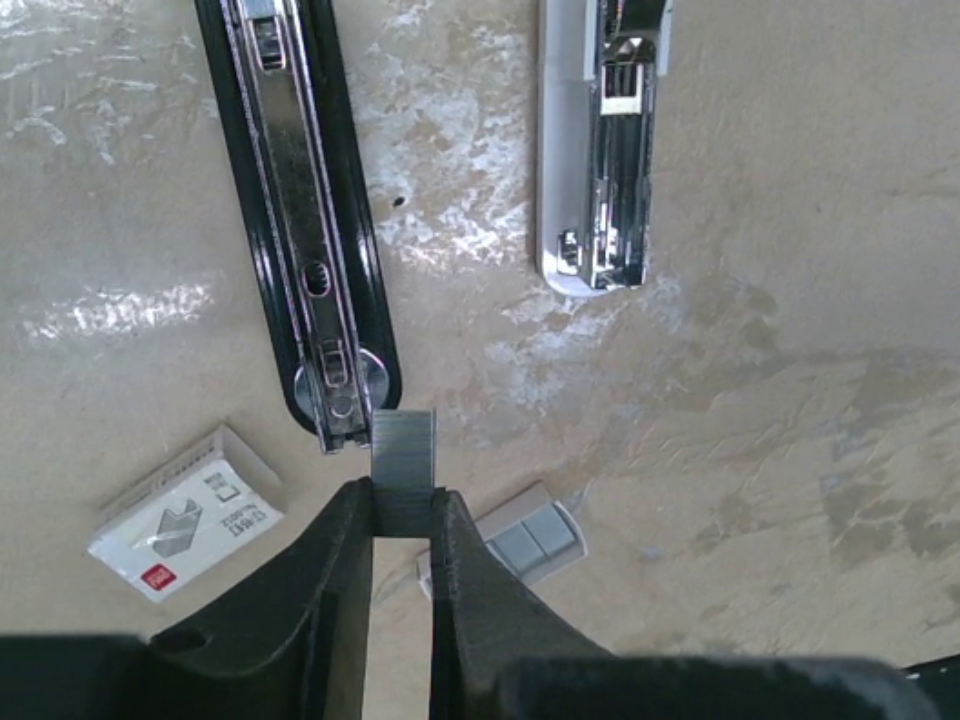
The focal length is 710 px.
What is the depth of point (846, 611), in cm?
31.2
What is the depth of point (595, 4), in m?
0.162
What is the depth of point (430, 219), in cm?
20.6
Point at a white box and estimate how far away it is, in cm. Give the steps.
Location: (195, 511)
Edge pixels: (112, 568), (263, 464)
Size in the image = √((263 − 112)² + (568 − 464)²) = 183 px
Physical size ≈ 5.6 cm
Depth = focal length × physical size ÷ size in the image = 710 × 5.6 ÷ 183 = 21.7 cm
